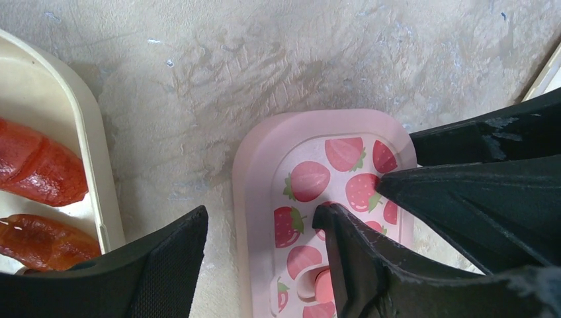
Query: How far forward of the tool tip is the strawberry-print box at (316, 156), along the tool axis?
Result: 1.5 cm
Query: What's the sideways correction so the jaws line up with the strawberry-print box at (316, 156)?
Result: 2.4 cm to the right
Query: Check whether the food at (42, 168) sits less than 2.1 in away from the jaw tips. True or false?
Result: False
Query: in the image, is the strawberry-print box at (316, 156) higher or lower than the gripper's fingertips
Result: Higher
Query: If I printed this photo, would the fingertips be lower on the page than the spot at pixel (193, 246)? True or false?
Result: False
